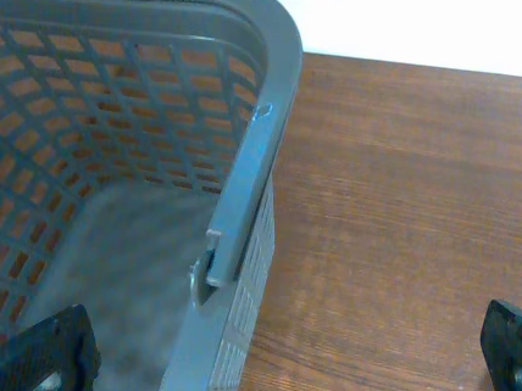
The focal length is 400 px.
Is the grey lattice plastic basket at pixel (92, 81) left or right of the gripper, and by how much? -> Around 168 millimeters left.
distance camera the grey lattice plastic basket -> 334 millimeters.
